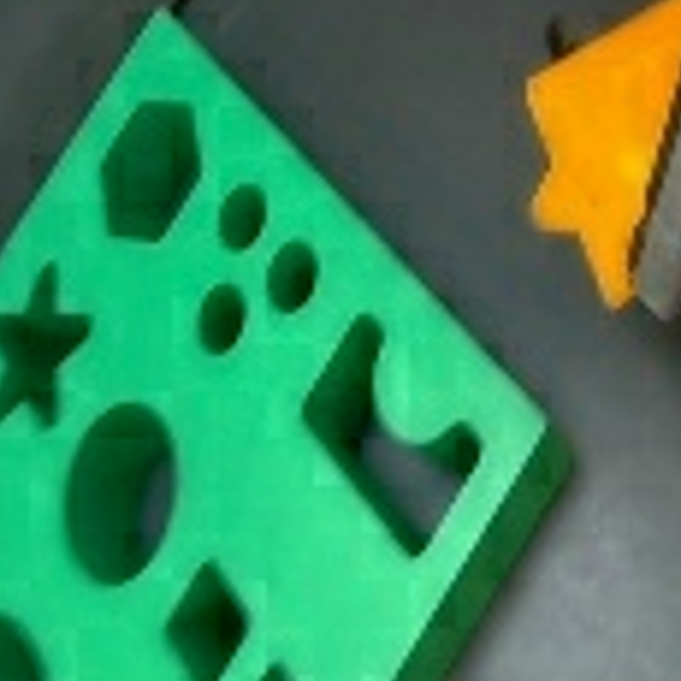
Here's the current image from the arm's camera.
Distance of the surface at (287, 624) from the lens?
13.0 inches

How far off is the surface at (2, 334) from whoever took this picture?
16.4 inches

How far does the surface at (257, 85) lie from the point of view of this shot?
17.5 inches

